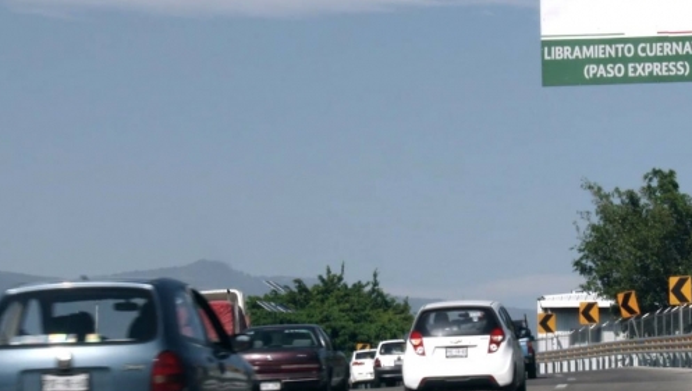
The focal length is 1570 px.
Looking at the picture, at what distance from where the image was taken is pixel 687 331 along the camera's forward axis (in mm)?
41616

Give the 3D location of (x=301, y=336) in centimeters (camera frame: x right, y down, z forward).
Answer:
(-78, 247, 2754)

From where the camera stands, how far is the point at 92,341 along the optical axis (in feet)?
36.3

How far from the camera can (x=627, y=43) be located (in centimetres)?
2959

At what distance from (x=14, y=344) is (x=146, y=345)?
0.94m

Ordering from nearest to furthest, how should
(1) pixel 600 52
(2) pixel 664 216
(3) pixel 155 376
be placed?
(3) pixel 155 376 → (1) pixel 600 52 → (2) pixel 664 216

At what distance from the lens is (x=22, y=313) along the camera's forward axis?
1139 centimetres

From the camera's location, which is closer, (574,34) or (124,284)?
(124,284)

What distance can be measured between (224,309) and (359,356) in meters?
20.8

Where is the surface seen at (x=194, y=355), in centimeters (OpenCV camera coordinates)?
(-111, 117, 1146)

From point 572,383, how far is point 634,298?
2440cm

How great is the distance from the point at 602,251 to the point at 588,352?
17.8 meters

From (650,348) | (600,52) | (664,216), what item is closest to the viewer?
(600,52)

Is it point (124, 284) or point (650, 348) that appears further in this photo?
point (650, 348)

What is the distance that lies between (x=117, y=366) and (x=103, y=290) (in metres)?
0.77

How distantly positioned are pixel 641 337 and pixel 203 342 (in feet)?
136

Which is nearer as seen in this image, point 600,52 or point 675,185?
point 600,52

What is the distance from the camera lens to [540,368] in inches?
2808

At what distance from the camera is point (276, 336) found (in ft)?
89.9

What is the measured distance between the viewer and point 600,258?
7487 centimetres

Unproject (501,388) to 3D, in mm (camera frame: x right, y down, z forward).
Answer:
(2261, 2806, 22678)

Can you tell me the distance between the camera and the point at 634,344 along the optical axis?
50070 mm

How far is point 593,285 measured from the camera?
7441 centimetres
